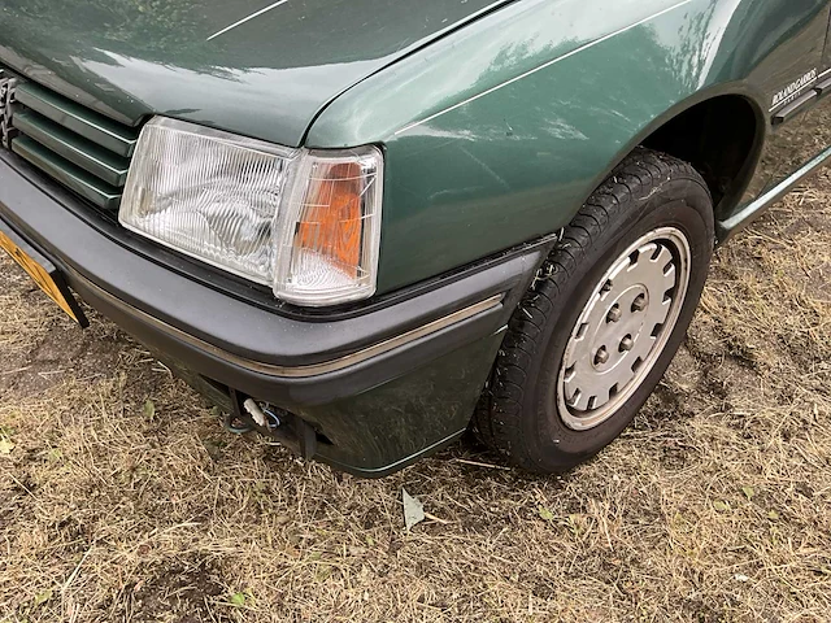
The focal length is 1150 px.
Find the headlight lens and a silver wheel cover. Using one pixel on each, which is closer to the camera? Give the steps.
Headlight lens: at (261, 209), depth ≈ 146.5 cm
Silver wheel cover: at (622, 329), depth ≈ 191.6 cm
Depths: 146.5 < 191.6
Answer: headlight lens
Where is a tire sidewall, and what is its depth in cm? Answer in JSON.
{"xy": [573, 300], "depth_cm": 172.1}
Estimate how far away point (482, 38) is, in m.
1.484
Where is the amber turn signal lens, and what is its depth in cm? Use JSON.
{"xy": [331, 229], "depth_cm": 144.3}
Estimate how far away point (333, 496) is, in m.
1.967
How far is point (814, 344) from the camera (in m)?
2.281
